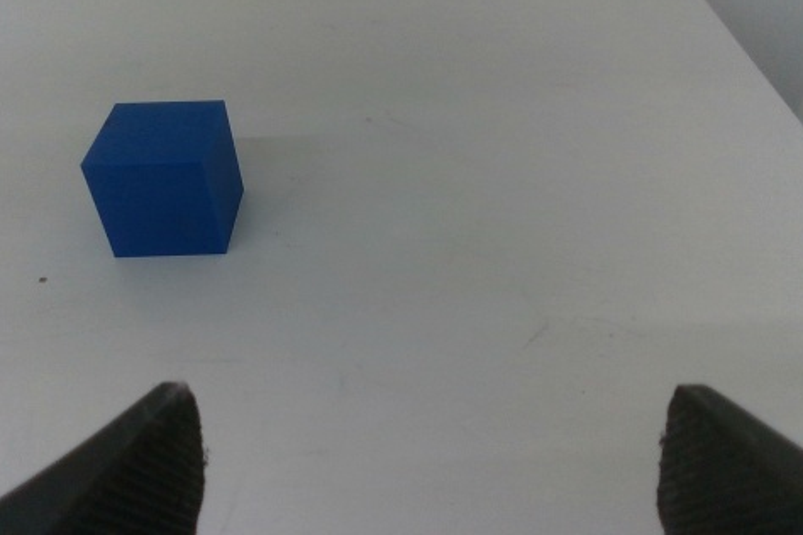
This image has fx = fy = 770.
**Question:** how far forward must the claw go to be level with the blue cube
Use millimeters. Digits only.
**Answer:** 208

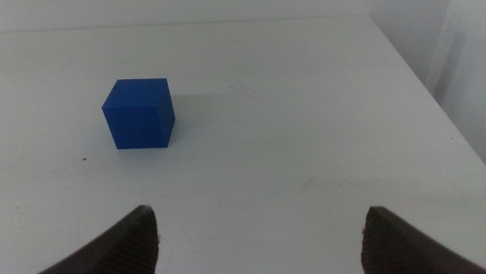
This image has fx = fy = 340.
**Question:** how far forward must the claw go to be level with the blue cube
Use millimeters. Digits only.
**Answer:** 206

